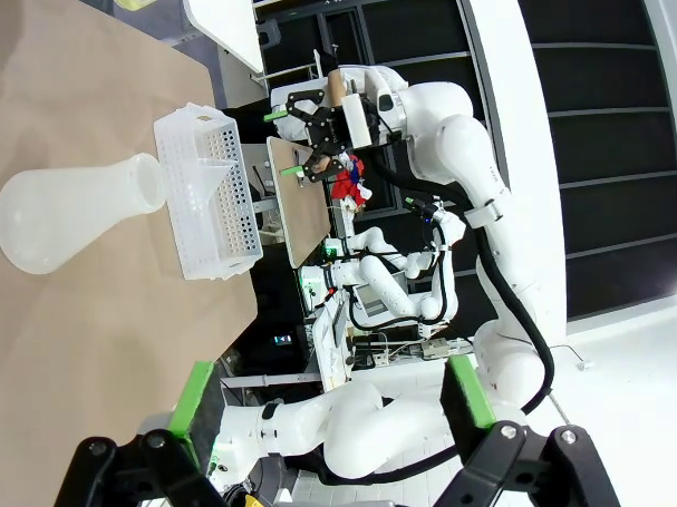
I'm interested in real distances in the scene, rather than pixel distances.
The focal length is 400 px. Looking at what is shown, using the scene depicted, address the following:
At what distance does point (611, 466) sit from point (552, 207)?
2924 mm

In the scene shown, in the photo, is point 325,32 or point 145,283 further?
point 325,32

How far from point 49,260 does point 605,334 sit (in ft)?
17.174

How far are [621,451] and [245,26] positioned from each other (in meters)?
3.631

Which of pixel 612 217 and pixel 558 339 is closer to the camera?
pixel 612 217

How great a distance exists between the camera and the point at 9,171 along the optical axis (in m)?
0.293

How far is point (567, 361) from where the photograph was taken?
12.650ft

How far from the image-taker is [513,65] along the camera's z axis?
3.897 m

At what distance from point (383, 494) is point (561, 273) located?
331.0cm

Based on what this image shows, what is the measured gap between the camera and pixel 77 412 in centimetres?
33.6

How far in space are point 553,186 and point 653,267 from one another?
185.1 centimetres

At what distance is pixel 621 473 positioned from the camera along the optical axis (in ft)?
6.990

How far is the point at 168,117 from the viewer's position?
58.2 centimetres

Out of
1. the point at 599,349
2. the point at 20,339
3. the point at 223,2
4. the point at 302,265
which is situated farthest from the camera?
the point at 599,349

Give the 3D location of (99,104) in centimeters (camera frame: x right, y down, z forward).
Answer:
(-31.9, -20.2, 44.9)

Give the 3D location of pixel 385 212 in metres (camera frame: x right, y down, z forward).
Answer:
(0.526, -0.464, 4.492)

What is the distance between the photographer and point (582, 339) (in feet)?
13.607

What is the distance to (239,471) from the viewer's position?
762 mm

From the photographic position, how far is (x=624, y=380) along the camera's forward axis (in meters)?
3.169

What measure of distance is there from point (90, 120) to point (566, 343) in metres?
5.042

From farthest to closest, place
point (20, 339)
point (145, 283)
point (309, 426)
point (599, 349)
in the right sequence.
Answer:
1. point (599, 349)
2. point (309, 426)
3. point (145, 283)
4. point (20, 339)

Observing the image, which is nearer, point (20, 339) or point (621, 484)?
point (20, 339)

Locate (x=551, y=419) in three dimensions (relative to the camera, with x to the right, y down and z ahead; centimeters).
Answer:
(195.9, 151.6, 312.0)
